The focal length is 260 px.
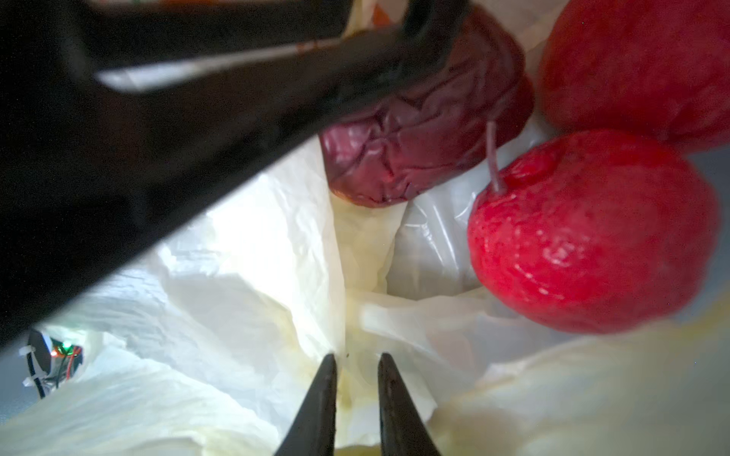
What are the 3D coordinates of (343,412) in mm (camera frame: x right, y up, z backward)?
(-6, -79, -116)

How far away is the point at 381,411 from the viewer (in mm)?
81

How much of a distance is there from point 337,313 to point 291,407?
7.1cm

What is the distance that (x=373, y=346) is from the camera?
118 mm

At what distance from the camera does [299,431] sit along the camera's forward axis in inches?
2.45

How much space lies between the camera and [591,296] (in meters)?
0.075

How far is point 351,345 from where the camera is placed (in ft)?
0.388

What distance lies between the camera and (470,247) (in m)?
0.099

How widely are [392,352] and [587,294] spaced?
7.6 cm

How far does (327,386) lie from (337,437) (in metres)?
0.065

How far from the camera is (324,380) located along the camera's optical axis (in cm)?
8.0

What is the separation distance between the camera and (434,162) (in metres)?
0.093

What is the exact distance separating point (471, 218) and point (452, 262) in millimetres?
32

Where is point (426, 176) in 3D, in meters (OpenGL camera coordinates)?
(0.026, 0.017, -0.097)

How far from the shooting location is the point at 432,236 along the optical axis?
0.127m

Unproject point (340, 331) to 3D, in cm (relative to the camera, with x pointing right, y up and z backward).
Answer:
(-0.7, -4.2, -10.8)
